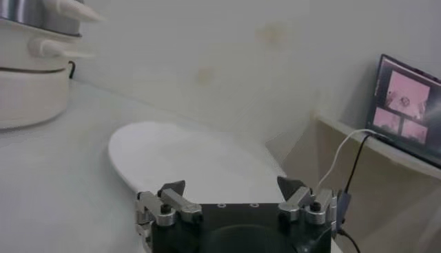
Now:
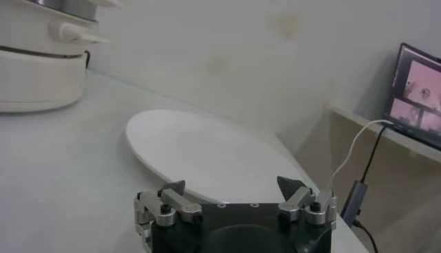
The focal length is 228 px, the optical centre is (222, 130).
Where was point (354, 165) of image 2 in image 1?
[340, 172]
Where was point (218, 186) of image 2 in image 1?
[200, 200]
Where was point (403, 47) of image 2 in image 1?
[383, 58]
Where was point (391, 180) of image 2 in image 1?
[377, 186]
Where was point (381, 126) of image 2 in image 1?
[363, 136]
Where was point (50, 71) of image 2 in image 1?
[31, 86]
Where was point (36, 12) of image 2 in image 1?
[15, 30]
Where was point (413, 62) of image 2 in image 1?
[393, 72]
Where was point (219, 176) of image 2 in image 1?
[202, 189]
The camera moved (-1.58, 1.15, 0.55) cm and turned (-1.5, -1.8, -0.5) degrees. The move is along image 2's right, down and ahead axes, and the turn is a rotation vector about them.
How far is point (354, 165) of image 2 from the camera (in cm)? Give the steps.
In image 1: (340, 172)
Lens distortion: small
Corrected for the turn = (340, 172) rotated by (1.5, 1.8, 0.5) degrees = (348, 168)
Parallax in x = 348 - 354 = -6 px, too small to triangulate
Depth by eye ≈ 75.7 cm
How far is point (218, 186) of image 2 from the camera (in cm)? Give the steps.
In image 1: (200, 200)
Lens distortion: small
Corrected for the turn = (200, 200) rotated by (1.5, 1.8, 0.5) degrees = (207, 193)
Parallax in x = 207 - 218 = -11 px
Pixels from centre = 207 - 222 = -15 px
Depth = (focal length · move right - pixels from centre · move ahead) / parallax = (228 · (-1.58) - (-15) · 0.55) / (-11) = (-360.24 - (-8.25)) / (-11) = -351.99 / (-11) = 32.0 cm
